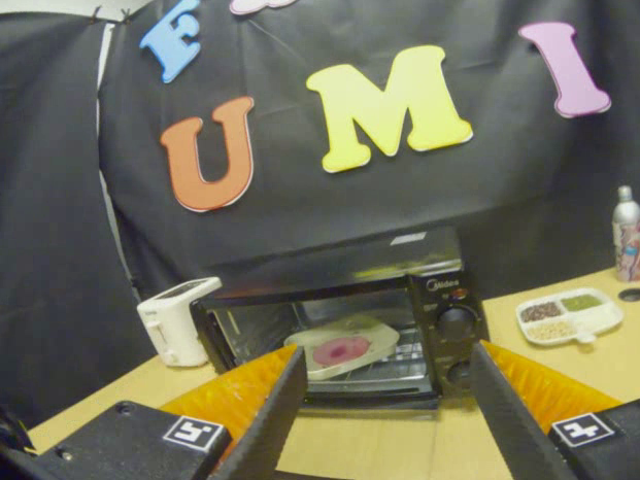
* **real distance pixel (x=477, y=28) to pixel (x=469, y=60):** 11.9 cm.
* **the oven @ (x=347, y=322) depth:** 51.0 cm.
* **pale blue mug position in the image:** Not in the image.
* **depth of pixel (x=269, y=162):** 80.5 cm.
